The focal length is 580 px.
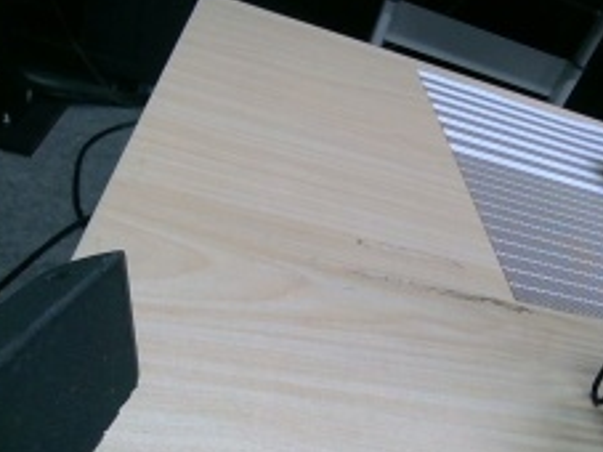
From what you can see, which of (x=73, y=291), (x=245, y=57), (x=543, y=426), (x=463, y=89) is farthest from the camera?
(x=463, y=89)

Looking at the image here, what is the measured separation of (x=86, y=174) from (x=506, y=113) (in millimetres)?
1107

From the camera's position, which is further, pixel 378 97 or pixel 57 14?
pixel 57 14

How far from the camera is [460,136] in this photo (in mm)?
430

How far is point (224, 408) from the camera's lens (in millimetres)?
192

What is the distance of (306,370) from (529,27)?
1.940 meters

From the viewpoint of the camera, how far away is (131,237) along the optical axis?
0.798ft

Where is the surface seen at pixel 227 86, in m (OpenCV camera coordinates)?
(-0.047, -0.090, 0.380)

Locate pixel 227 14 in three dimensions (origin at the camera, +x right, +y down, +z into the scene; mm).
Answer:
(-61, -176, 490)

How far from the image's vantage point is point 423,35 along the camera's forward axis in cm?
179.5

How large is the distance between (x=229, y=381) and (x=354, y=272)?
88 mm

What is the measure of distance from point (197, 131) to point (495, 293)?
181 millimetres

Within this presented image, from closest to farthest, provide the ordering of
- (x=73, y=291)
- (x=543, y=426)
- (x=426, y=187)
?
(x=73, y=291), (x=543, y=426), (x=426, y=187)

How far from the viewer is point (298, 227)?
11.05 inches

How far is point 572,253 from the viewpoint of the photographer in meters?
0.339

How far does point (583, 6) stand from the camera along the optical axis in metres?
1.806

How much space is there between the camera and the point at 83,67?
159.9 centimetres

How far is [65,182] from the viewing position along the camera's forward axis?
1.339 m

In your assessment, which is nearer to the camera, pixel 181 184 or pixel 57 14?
pixel 181 184

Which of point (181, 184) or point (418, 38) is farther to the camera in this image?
point (418, 38)

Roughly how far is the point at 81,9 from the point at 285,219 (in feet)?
4.741

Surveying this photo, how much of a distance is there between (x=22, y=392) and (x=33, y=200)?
1313 mm

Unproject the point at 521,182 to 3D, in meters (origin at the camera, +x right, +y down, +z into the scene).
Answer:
(0.157, -0.031, 0.398)
